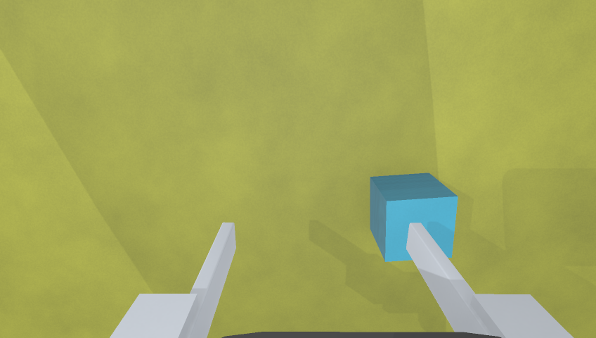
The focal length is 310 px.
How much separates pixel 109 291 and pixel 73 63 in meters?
0.14

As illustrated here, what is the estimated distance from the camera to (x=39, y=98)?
0.16 meters

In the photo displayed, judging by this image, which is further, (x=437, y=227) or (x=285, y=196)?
(x=285, y=196)

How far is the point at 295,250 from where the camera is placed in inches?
7.38

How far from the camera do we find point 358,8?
0.15 meters

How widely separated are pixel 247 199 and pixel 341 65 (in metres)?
0.09

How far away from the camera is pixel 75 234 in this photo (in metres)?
0.18

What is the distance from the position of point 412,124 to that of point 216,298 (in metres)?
0.13

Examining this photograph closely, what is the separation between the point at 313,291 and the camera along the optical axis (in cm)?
19.7

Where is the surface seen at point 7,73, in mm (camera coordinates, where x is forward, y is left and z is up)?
(154, 144, 47)

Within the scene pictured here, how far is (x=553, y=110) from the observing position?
162 mm

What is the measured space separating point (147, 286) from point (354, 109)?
0.543 ft

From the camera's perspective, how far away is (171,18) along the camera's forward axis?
0.481ft

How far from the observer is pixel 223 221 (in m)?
0.18

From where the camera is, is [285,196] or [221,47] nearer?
[221,47]

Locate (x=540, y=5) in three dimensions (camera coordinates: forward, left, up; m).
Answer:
(0.146, -0.114, 0.077)
